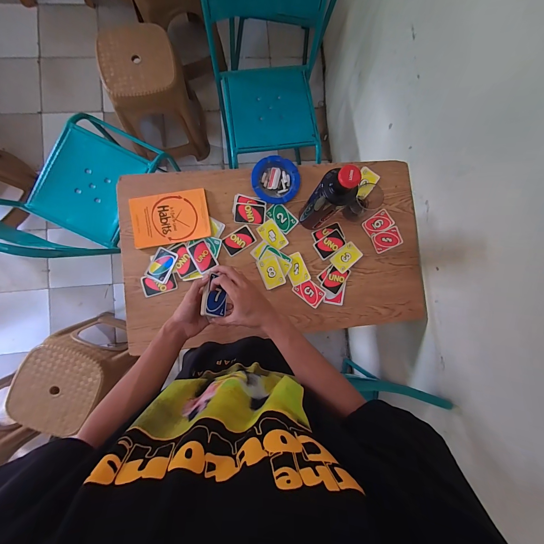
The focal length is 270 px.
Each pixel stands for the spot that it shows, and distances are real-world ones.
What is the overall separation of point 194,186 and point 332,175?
40.0 centimetres

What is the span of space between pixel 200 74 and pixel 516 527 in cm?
182.2

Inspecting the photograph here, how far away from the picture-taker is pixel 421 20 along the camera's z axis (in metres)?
0.657

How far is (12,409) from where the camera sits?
0.848m

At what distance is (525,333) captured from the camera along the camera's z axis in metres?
0.475

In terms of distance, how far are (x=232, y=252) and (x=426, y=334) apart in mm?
597

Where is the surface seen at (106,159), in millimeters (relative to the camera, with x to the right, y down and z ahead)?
(-580, -393, 932)

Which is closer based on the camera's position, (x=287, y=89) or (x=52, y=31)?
(x=287, y=89)

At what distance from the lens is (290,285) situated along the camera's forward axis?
72.7cm

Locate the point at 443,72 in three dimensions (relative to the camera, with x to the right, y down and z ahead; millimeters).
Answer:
(402, -467, 623)

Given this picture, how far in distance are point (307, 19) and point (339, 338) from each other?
1.300 meters

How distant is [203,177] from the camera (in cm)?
72.1

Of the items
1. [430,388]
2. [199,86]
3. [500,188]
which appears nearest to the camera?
[500,188]

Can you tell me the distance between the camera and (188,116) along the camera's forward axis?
109.7 cm

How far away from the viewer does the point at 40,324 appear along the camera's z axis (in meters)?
1.256

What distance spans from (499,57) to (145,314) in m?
0.942

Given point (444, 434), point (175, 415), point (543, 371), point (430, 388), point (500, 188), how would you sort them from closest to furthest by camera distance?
point (175, 415)
point (543, 371)
point (500, 188)
point (444, 434)
point (430, 388)

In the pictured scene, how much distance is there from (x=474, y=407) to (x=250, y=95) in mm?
1191

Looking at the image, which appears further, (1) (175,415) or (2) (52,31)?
(2) (52,31)

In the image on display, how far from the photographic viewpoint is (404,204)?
75.5 centimetres

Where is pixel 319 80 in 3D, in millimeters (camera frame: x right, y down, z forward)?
(254, -1025, 1422)

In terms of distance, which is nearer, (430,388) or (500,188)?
(500,188)

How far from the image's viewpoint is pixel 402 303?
73.7 cm
